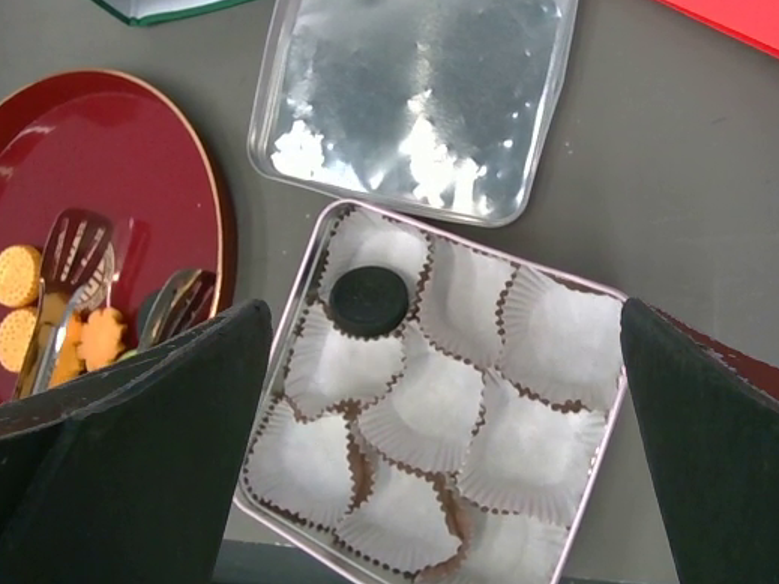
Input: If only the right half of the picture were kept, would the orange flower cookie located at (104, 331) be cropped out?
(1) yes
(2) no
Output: (1)
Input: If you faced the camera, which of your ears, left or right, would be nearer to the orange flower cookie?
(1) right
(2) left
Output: (1)
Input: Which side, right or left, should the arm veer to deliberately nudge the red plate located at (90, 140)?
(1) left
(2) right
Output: (1)
